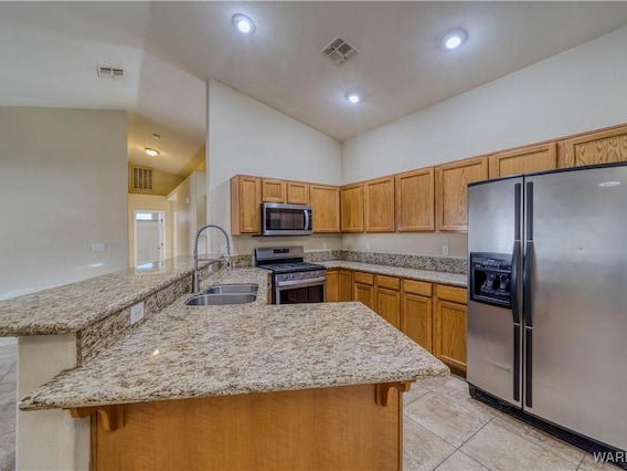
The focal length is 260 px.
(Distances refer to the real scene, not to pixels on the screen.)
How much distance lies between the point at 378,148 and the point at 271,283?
252 cm

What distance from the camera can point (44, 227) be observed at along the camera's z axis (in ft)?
12.1

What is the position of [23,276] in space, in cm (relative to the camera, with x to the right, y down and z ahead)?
(-422, 60, 360)

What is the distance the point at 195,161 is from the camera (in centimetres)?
644

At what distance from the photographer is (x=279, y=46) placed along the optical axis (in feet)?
8.52

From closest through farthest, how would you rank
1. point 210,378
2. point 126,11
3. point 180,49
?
1. point 210,378
2. point 126,11
3. point 180,49

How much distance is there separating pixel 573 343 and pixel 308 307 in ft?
5.73

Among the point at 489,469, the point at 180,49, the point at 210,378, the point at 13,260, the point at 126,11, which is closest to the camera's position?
the point at 210,378

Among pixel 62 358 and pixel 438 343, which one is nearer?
pixel 62 358

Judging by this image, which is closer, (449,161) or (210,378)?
(210,378)

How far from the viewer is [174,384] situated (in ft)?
2.30

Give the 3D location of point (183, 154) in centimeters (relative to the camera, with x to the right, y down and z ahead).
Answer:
(-304, -189, 595)

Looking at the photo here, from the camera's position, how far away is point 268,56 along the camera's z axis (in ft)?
9.08

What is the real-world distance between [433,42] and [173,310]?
2954mm

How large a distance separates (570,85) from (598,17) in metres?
0.47

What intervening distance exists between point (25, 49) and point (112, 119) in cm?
138

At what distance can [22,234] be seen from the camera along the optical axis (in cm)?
361

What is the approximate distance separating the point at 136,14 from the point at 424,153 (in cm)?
339

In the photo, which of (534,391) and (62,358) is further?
(534,391)

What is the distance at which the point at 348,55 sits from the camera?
259cm

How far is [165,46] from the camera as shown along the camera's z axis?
278 cm

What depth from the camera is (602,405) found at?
167 centimetres

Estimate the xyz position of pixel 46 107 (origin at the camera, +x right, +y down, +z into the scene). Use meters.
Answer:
(-3.99, -1.90, 3.71)
